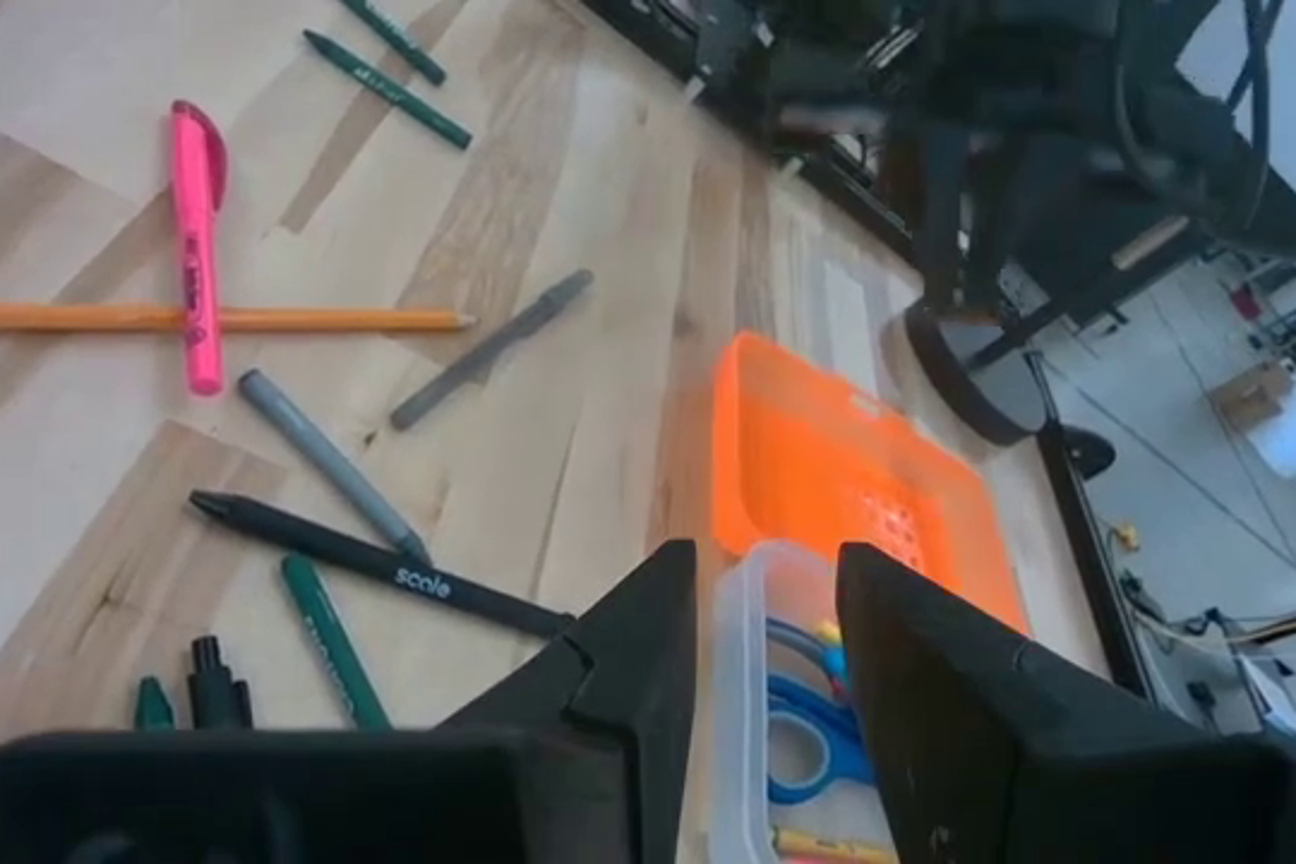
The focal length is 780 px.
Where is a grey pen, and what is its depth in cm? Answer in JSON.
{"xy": [270, 399], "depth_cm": 25.9}
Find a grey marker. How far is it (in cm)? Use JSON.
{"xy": [531, 320], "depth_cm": 36.6}
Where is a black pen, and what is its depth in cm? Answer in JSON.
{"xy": [243, 514], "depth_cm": 23.4}
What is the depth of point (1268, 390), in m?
4.578
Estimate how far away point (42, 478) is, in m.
0.212
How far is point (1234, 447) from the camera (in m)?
4.750
